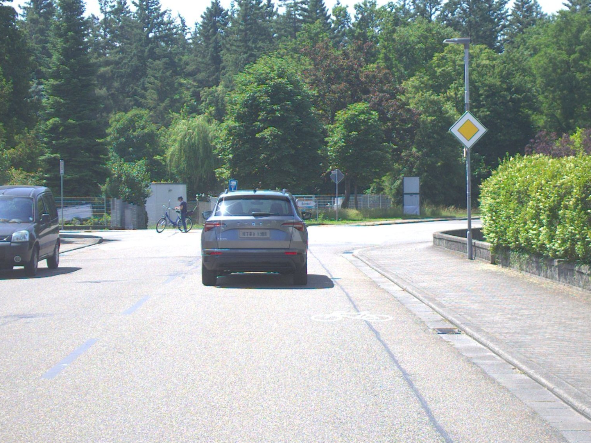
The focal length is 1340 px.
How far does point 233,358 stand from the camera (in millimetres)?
12447

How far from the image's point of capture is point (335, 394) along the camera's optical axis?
10.3 meters

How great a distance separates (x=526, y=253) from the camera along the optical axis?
2386 centimetres

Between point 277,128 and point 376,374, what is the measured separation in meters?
64.4

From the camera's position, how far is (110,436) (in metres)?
8.47

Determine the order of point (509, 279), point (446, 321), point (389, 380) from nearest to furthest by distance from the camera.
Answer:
point (389, 380) < point (446, 321) < point (509, 279)

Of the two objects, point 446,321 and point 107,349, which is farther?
point 446,321

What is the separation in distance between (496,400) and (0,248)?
55.4 feet

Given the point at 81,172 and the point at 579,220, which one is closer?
the point at 579,220

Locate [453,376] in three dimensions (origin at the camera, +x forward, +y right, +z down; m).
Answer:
(11.30, 1.33, 1.29)

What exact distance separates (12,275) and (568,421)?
61.7ft

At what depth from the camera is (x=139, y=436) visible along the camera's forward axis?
8485 mm

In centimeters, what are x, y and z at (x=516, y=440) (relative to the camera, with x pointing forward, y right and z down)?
(849, 140, 137)

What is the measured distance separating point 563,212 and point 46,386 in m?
11.4

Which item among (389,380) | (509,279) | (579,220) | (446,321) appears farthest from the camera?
(509,279)

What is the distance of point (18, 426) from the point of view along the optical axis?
8.84 m

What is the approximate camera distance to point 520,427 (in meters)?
8.84

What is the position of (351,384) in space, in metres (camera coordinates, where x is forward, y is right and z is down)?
(10.84, 0.46, 1.31)

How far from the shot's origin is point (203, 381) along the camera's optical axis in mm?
10923

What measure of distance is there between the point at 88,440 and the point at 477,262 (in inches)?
812

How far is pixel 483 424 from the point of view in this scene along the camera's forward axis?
897 cm

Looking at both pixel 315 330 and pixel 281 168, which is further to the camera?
pixel 281 168

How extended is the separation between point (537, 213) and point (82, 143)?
5124cm
